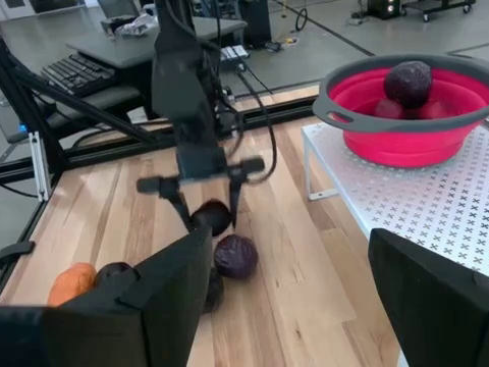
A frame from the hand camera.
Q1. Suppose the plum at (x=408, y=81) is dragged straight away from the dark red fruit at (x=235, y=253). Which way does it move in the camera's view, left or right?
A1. Right

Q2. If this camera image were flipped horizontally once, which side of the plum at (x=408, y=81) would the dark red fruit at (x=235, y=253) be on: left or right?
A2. Right

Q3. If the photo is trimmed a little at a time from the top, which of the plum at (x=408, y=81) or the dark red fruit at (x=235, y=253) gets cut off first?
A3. The plum

